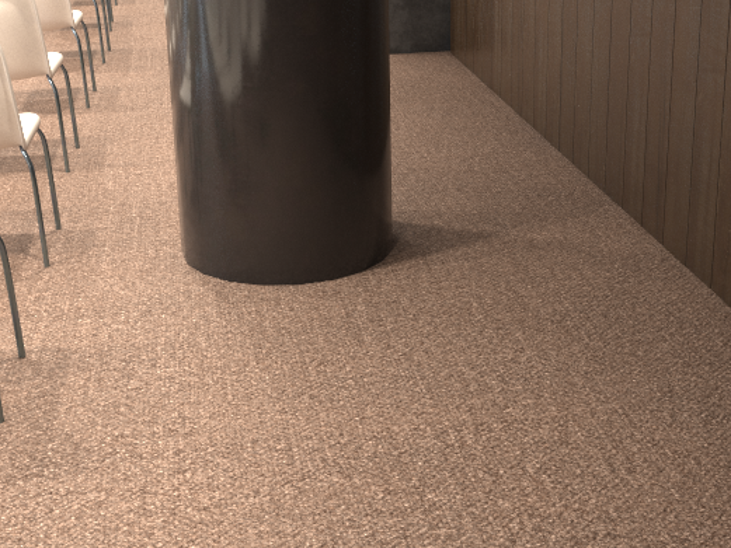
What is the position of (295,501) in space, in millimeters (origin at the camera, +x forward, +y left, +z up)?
(3022, 170, -547)

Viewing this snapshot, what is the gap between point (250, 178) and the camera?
13.6 feet

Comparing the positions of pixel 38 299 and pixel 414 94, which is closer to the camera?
pixel 38 299

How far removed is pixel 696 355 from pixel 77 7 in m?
7.48

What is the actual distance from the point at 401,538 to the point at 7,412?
126 centimetres

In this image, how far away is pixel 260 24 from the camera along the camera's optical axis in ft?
13.0

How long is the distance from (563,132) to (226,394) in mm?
2683

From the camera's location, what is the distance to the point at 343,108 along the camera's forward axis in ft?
13.6

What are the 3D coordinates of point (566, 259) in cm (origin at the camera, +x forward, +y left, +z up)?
(446, -72, 5)

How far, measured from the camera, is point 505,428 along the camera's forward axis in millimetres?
3335

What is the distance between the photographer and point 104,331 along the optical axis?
3.96 metres

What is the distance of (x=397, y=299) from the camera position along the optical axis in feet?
13.6

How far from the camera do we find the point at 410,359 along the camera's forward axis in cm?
373

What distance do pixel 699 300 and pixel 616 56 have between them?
1232 millimetres

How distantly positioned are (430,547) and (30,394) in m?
1.36

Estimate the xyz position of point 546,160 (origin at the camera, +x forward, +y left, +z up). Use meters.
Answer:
(5.62, -0.83, 0.52)

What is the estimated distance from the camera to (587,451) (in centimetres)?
321

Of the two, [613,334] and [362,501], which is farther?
[613,334]

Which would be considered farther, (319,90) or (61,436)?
(319,90)

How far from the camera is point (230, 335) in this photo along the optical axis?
3913mm

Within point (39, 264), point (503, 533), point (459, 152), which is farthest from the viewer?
point (459, 152)

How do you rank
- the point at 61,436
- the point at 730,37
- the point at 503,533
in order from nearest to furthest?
the point at 503,533, the point at 61,436, the point at 730,37

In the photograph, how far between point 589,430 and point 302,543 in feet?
2.92
